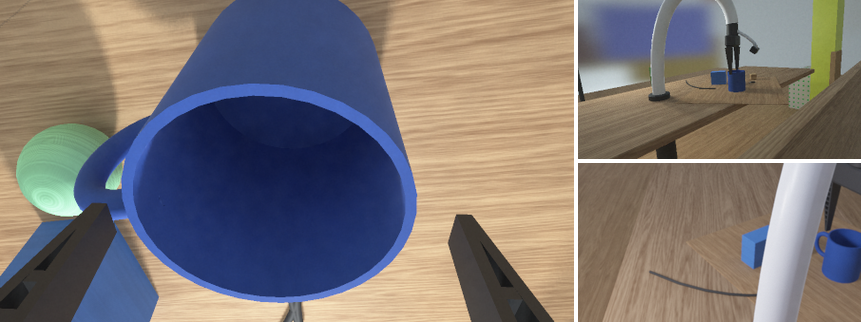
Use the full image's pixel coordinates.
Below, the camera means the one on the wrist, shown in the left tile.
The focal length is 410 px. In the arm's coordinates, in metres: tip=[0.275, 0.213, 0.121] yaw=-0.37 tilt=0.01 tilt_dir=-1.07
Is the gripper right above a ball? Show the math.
Ball: pixel (59, 166)
Spot straight below the gripper: (294, 98)
Offset right in the image ≈ -0.096 m
Offset up in the image ≈ -0.017 m
Image right, in the arm's axes = (cos(yaw), sin(yaw)) = (cos(-0.37), sin(-0.37)) = (0.932, -0.362)
Image up, in the arm's axes = (-sin(yaw), cos(yaw)) = (0.362, 0.932)
Move = offset right × image right + offset up × image up = -0.096 × (0.932, -0.362) + (-0.017) × (0.362, 0.932) = (-0.096, 0.019) m
Target = tip + move = (0.275, 0.213) + (-0.096, 0.019) = (0.179, 0.232) m
Length of the move = √((-0.096)² + 0.019²) = 0.098 m
Lined up (within 0.02 m)? 0.098 ≥ 0.02, so no
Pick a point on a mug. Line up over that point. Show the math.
Mug: pixel (266, 158)
Spot straight below the gripper: (294, 98)
Offset right in the image ≈ -0.012 m
Offset up in the image ≈ -0.026 m
Image right, in the arm's axes = (cos(yaw), sin(yaw)) = (cos(-0.37), sin(-0.37)) = (0.932, -0.362)
Image up, in the arm's axes = (-sin(yaw), cos(yaw)) = (0.362, 0.932)
Move = offset right × image right + offset up × image up = -0.012 × (0.932, -0.362) + (-0.026) × (0.362, 0.932) = (-0.021, -0.020) m
Target = tip + move = (0.275, 0.213) + (-0.021, -0.020) = (0.254, 0.193) m
Length of the move = √((-0.021)² + (-0.020)²) = 0.029 m
Lined up before the move (within 0.02 m)? 0.029 ≥ 0.02, so no
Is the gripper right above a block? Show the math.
Block: pixel (103, 308)
Spot straight below the gripper: (294, 98)
Offset right in the image ≈ -0.102 m
Offset up in the image ≈ -0.110 m
Image right, in the arm's axes = (cos(yaw), sin(yaw)) = (cos(-0.37), sin(-0.37)) = (0.932, -0.362)
Image up, in the arm's axes = (-sin(yaw), cos(yaw)) = (0.362, 0.932)
Move = offset right × image right + offset up × image up = -0.102 × (0.932, -0.362) + (-0.110) × (0.362, 0.932) = (-0.135, -0.066) m
Target = tip + move = (0.275, 0.213) + (-0.135, -0.066) = (0.140, 0.147) m
Length of the move = √((-0.135)² + (-0.066)²) = 0.150 m
Lined up (within 0.02 m)? 0.150 ≥ 0.02, so no
